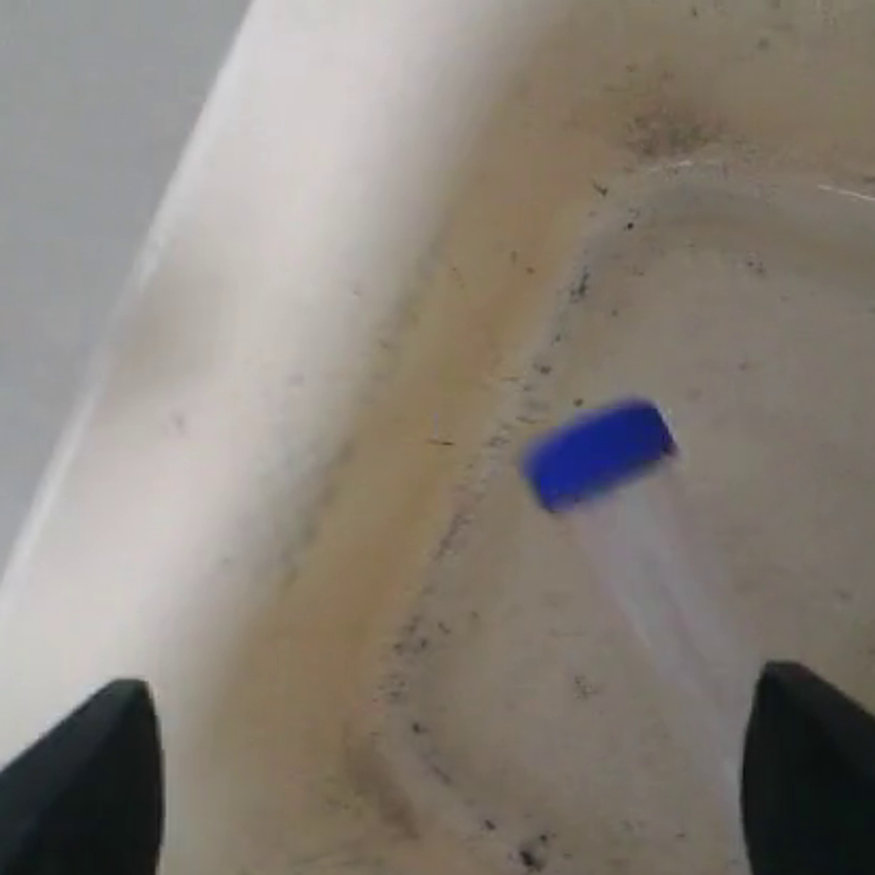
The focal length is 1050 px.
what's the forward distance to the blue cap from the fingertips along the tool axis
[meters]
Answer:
0.194
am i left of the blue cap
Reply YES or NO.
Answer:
YES
